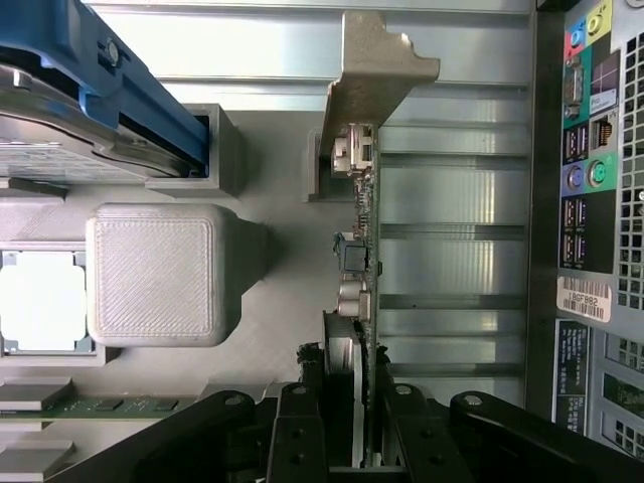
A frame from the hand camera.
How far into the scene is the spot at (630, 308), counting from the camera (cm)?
16.2 cm from the camera.

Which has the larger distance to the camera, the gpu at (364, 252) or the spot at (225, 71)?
I'd go with the spot at (225, 71).

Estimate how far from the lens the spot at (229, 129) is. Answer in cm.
Roughly 19.2 cm.

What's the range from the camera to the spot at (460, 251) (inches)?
Maybe 8.8 in.

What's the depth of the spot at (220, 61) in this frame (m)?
That's 0.219 m.

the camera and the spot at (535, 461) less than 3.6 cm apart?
Nope.

